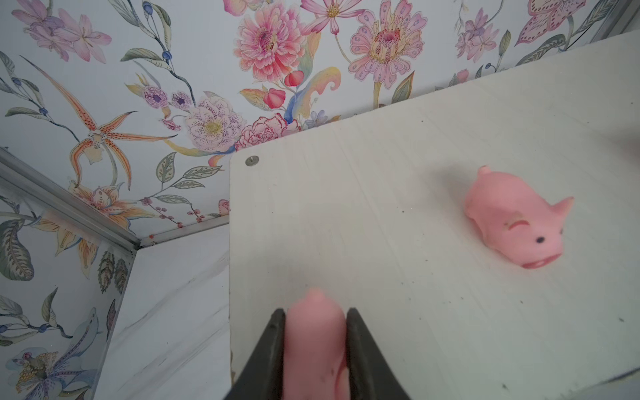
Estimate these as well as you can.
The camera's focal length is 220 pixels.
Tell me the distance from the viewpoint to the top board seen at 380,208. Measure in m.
About 0.148 metres.

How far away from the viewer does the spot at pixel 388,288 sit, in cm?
About 11.8 centimetres.

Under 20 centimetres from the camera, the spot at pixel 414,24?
No.

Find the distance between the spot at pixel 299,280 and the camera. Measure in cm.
About 12.8 centimetres.

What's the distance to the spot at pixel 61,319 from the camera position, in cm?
About 44.2 centimetres.

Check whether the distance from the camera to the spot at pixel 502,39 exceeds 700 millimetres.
No.

